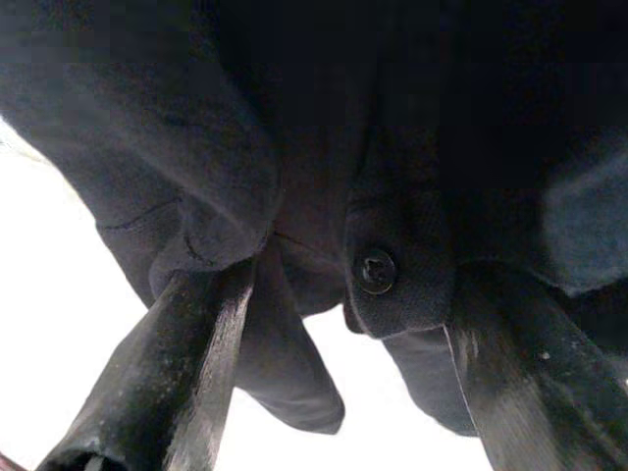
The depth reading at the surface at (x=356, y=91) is 7.4 centimeters.
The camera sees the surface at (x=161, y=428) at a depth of 5.5 centimeters.
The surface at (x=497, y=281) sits 7.0 centimeters from the camera.
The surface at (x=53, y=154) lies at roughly 8.3 centimeters from the camera.
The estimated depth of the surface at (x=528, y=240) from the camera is 7.2 centimeters.
